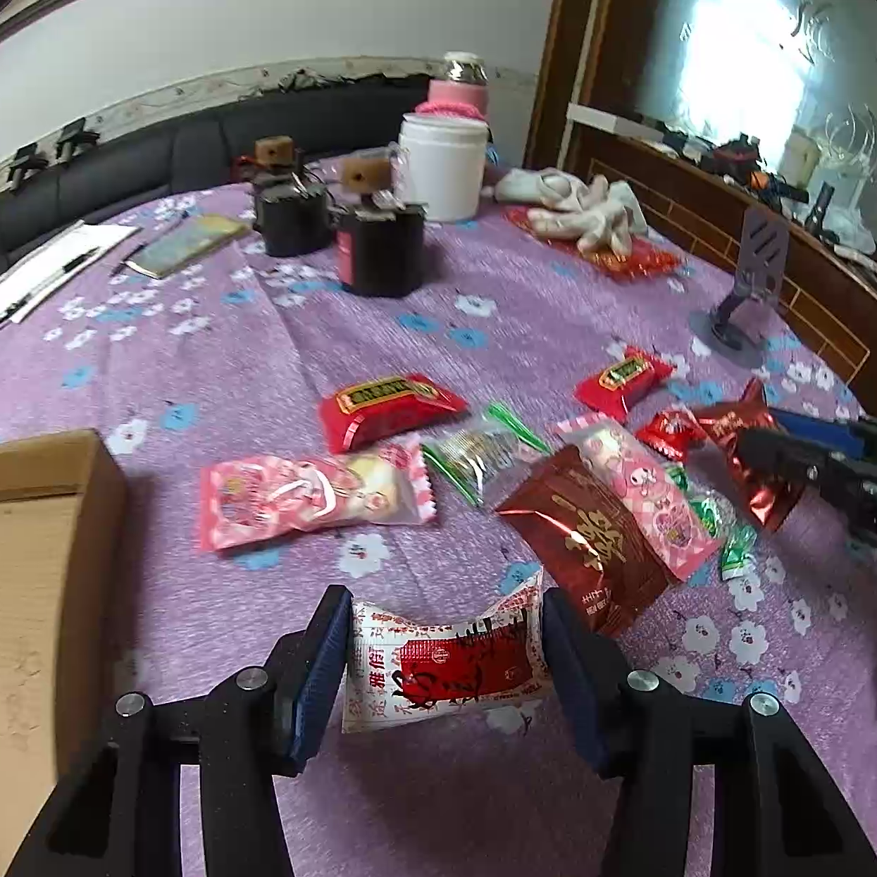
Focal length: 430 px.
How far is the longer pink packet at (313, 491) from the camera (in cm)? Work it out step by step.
Real size ≈ 2.8 cm
Edges: (308, 458), (319, 530)
Size in the image = √((319 − 308)² + (530 − 458)²) = 73 px
Distance = focal length × real size / size in the image = 430 × 2.8 / 73 = 16.5 cm
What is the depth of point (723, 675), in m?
0.142
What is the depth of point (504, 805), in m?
0.112
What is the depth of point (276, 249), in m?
0.296
